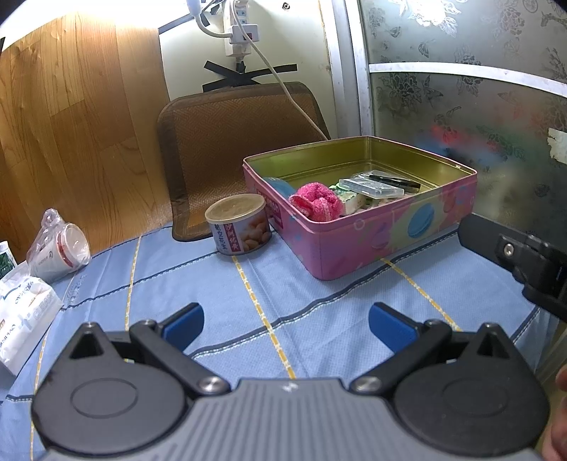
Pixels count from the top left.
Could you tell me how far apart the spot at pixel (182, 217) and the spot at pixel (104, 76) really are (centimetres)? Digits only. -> 35.9
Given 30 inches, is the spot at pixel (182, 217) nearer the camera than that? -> Yes.
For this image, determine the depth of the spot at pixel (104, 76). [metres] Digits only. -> 0.354
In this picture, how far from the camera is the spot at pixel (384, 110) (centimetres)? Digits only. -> 58.2
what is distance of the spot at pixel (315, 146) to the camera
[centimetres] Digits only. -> 53.7
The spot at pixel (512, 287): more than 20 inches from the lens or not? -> No.
